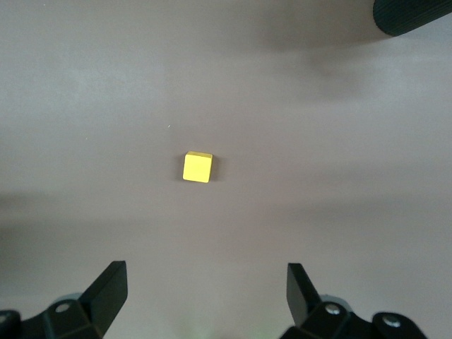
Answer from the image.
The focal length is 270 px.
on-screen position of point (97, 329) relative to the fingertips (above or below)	Below
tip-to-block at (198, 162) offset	Left: 1.6in, up: 1.3in, forward: 14.4in
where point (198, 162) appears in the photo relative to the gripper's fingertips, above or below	Above
